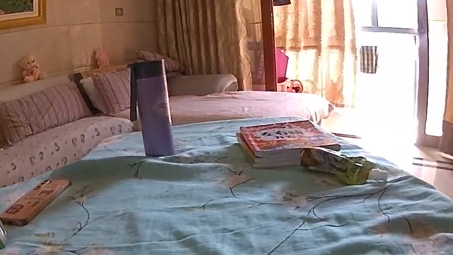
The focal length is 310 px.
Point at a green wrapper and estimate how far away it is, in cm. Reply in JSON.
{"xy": [335, 166], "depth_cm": 46.5}
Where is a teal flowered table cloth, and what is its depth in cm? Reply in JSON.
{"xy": [260, 225], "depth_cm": 35.0}
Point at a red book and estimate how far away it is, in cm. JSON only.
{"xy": [285, 141], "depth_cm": 56.0}
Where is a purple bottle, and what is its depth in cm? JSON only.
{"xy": [156, 109], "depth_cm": 55.5}
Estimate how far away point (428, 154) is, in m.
2.035
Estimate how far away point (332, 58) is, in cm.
356.6
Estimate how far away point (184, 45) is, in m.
2.829
